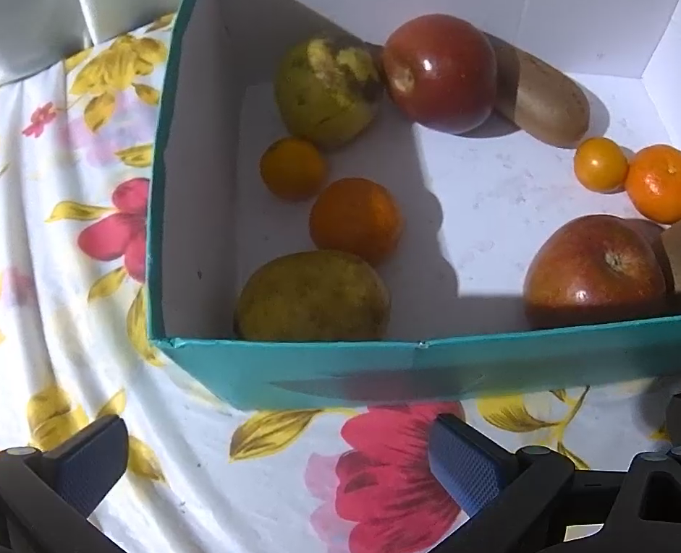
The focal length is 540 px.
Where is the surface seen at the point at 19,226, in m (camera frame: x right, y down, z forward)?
(-0.194, -0.032, 0.288)

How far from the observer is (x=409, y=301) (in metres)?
0.260

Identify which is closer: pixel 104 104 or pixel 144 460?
pixel 144 460

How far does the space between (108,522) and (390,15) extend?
0.992 feet

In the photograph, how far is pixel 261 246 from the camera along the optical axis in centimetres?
27.4

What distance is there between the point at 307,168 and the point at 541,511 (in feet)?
0.712

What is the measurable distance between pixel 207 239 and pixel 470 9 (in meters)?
0.194

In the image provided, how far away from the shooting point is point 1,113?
33.1 cm

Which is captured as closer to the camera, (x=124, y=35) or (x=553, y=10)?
(x=553, y=10)

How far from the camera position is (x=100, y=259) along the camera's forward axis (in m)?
0.277

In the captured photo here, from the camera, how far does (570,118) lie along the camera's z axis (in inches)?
10.54

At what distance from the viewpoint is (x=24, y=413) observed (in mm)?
241

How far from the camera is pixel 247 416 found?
0.796 feet

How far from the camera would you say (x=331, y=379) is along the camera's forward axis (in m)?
0.185

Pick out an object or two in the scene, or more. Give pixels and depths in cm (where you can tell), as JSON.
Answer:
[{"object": "spotted pear", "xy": [327, 90], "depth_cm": 25.6}, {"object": "teal box", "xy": [417, 371]}, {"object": "red apple", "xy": [592, 274], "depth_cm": 20.8}, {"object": "yellow-green pear", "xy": [311, 296], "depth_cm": 20.7}]

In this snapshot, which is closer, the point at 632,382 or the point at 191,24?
the point at 191,24

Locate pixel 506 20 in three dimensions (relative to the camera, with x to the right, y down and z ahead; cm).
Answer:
(10.0, -14.8, 28.0)
